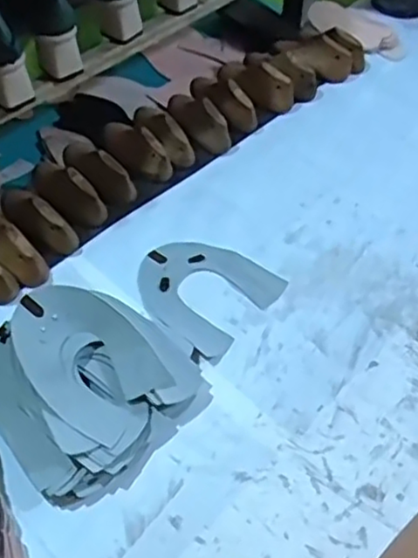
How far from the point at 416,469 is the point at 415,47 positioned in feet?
2.385

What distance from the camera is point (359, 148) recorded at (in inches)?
38.66

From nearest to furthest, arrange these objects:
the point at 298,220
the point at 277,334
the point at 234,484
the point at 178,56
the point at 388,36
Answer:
1. the point at 234,484
2. the point at 277,334
3. the point at 298,220
4. the point at 388,36
5. the point at 178,56

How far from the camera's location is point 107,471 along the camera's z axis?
2.045 feet

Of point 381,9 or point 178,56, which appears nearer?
point 381,9

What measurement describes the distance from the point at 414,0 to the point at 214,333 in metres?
0.747

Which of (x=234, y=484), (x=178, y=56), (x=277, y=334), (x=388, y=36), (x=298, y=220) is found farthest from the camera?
(x=178, y=56)

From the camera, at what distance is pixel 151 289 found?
0.789 meters

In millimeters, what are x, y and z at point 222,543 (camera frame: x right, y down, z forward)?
(12, 251, 612)

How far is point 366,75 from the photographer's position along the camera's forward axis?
41.83 inches

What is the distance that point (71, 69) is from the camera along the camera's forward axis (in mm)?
869

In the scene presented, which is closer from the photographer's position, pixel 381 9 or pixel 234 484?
pixel 234 484

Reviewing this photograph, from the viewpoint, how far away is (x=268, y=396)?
710 millimetres

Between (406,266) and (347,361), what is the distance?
16.6cm

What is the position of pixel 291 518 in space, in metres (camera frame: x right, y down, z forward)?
(0.081, 0.232, 0.628)

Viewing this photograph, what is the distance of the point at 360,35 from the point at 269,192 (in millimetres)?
378

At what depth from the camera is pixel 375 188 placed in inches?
35.50

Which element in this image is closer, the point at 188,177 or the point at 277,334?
the point at 277,334

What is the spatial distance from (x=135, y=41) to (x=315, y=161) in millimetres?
309

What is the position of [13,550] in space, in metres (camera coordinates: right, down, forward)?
(-0.181, 0.252, 0.600)

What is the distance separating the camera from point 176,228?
2.788ft

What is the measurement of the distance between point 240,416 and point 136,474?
0.413ft

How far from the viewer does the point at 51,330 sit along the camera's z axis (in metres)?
0.670
